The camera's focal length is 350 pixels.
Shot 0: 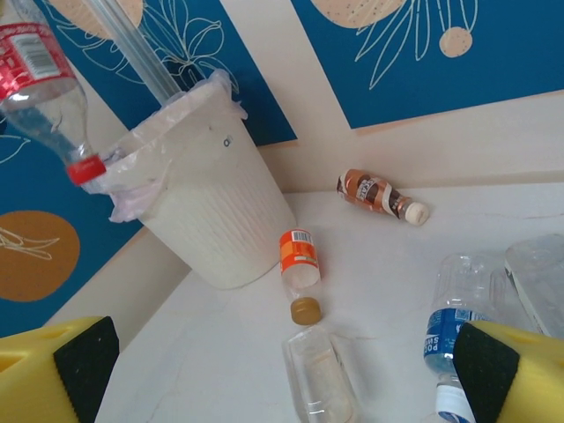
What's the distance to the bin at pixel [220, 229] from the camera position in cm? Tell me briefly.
Somewhere near 54.8 cm.
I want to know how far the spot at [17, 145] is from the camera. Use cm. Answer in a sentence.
That's 59.8 cm.
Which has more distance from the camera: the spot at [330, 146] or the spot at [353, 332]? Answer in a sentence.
The spot at [330, 146], it's more distant.
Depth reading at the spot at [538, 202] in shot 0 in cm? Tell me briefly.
About 44.0 cm.
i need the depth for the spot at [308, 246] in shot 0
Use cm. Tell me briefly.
53.8 cm, roughly.
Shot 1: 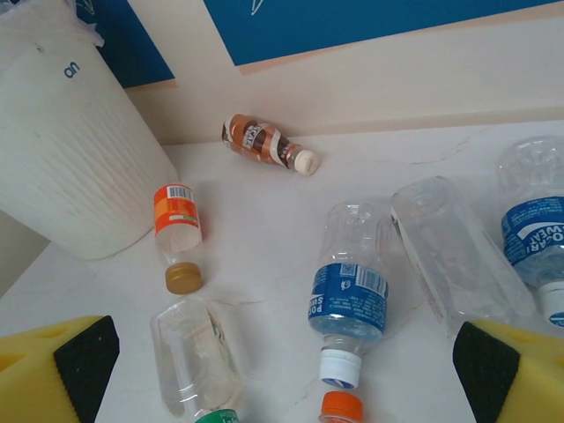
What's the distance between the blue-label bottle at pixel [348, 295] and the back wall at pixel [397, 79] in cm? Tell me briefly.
About 29.1 cm.
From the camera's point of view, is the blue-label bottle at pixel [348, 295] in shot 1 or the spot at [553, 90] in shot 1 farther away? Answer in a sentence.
The spot at [553, 90] in shot 1 is further.
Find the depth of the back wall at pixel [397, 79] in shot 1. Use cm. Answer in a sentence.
It's 42.6 cm away.
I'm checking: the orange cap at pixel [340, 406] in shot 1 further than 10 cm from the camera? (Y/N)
Y
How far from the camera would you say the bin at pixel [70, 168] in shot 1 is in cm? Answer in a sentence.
It's 41.7 cm away.
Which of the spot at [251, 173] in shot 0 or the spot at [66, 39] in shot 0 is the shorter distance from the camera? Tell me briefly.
The spot at [251, 173] in shot 0, I think.
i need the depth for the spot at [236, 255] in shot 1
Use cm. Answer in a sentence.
The spot at [236, 255] in shot 1 sits about 42.9 cm away.
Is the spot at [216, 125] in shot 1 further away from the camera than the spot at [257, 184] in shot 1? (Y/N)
Y
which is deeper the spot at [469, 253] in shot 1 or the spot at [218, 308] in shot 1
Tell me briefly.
The spot at [218, 308] in shot 1, by depth.
